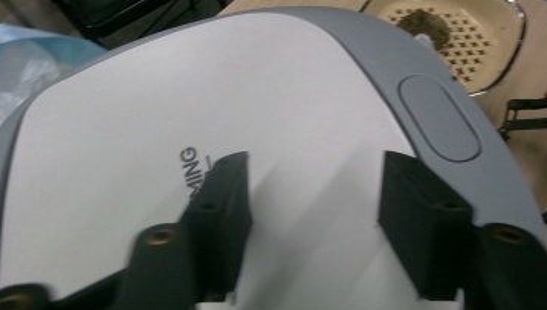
Measured from the camera, the smooth glossy white lid seen at (x=213, y=118) is 137 millimetres away.
The depth of the surface at (x=309, y=203) is 101 millimetres.
The surface at (x=255, y=286) sits 92 millimetres from the camera.
Comparing the surface at (x=326, y=193) with the surface at (x=453, y=113), the nearer to the camera is the surface at (x=326, y=193).
Of the surface at (x=54, y=216) and the surface at (x=500, y=25), the shallower in depth is the surface at (x=54, y=216).
The segment joining the surface at (x=483, y=213) and the smooth glossy white lid seen at (x=213, y=118) has a length of 103 millimetres.
The 3D distance between the surface at (x=309, y=203) and the surface at (x=54, y=216) comes to 92 millimetres.
The surface at (x=483, y=213) sits 101 millimetres from the camera.
